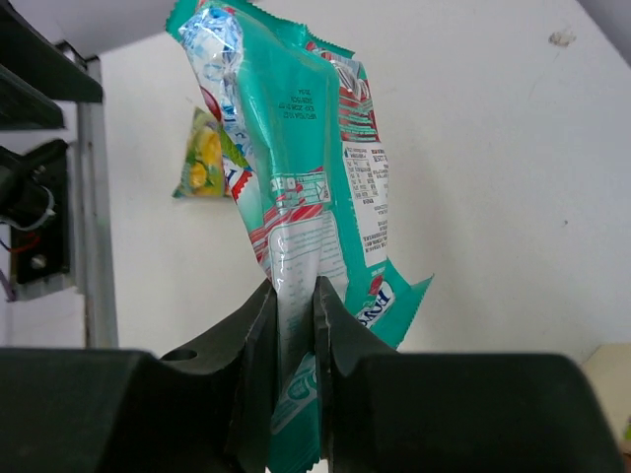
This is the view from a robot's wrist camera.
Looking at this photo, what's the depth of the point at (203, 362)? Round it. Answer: 0.07 m
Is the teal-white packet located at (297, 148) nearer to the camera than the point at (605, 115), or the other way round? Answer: The teal-white packet located at (297, 148)
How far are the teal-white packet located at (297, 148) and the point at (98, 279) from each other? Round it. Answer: 0.46 m
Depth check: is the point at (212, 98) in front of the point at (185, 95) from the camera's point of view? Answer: Yep
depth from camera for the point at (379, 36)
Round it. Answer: 0.56 m
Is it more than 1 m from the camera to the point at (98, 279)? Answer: Nope
